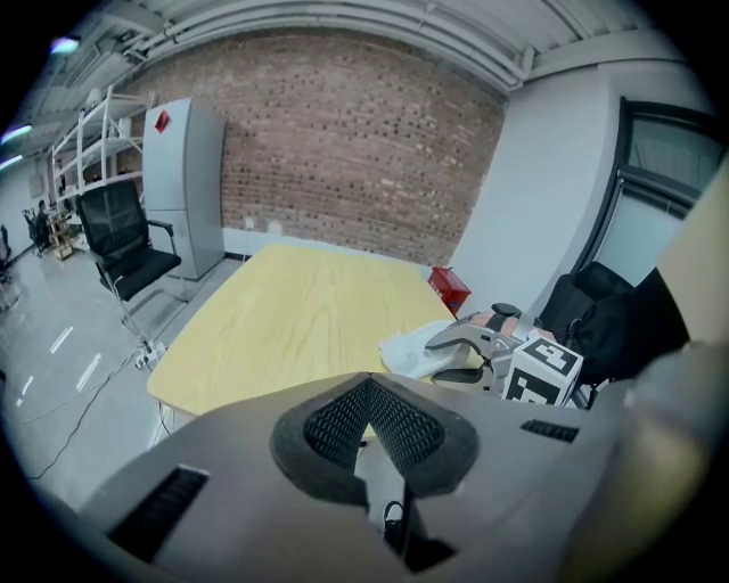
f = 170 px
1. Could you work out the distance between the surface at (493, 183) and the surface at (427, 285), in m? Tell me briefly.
1.60 m
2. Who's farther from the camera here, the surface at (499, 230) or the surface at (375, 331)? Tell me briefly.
That's the surface at (499, 230).
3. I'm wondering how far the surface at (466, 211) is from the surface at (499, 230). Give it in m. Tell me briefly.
0.46 m
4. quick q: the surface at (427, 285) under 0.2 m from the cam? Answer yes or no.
no
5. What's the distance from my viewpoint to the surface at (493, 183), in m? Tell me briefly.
About 1.28 m.
